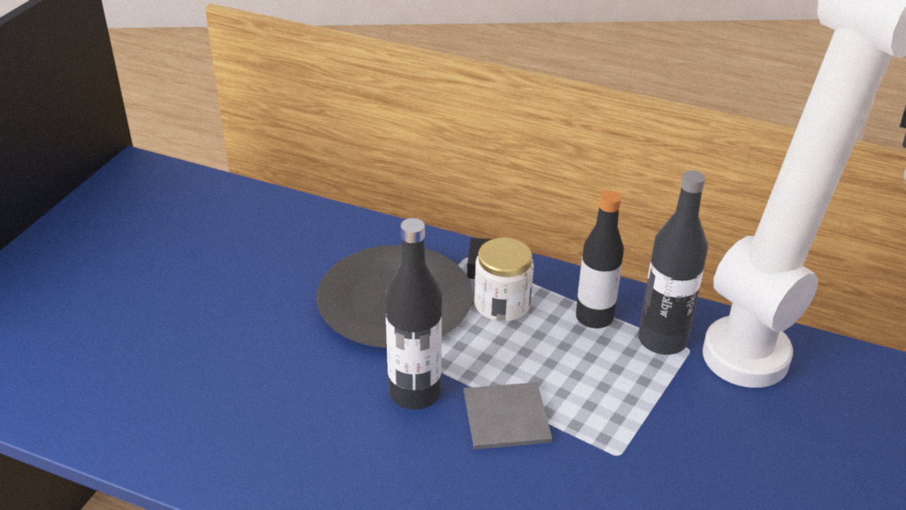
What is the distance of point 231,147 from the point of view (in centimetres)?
236.3

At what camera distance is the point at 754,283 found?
4.700ft

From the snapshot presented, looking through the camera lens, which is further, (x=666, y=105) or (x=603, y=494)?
(x=666, y=105)

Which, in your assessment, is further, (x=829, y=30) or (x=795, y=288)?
(x=829, y=30)

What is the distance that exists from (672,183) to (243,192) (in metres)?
0.799

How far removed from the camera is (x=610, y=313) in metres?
1.602

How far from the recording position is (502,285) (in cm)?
156.8

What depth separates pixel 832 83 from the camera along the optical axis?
129.1cm

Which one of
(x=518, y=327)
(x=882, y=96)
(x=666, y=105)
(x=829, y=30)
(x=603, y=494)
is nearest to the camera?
(x=603, y=494)

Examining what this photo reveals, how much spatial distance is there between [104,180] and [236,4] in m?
2.065

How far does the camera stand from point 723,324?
1.573 meters

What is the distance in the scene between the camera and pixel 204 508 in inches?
52.76

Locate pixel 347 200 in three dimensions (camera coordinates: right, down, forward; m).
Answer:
(-0.237, -0.121, 2.319)

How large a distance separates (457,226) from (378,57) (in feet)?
1.333

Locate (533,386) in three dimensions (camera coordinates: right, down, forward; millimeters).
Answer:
(116, 190, 1504)

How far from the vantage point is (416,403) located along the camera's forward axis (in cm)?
147.0

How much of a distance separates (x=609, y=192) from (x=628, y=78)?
2199 mm

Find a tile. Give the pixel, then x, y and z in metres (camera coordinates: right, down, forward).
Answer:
(507,416), at (0.076, 0.226, 1.458)
